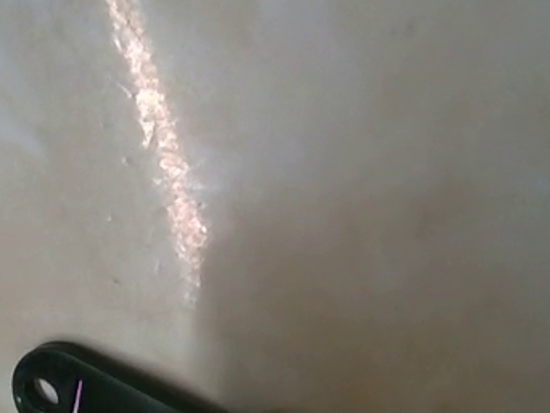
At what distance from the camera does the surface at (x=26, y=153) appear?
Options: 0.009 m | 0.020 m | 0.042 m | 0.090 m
0.090 m

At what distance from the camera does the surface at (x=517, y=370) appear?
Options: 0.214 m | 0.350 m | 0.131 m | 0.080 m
0.080 m

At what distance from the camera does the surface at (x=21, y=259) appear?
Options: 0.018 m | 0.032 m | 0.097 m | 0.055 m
0.097 m

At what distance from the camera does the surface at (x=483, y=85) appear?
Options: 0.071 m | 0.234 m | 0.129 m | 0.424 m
0.071 m

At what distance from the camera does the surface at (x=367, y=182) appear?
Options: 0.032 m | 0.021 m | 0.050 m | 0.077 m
0.077 m

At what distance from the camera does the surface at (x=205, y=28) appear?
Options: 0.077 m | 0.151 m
0.077 m

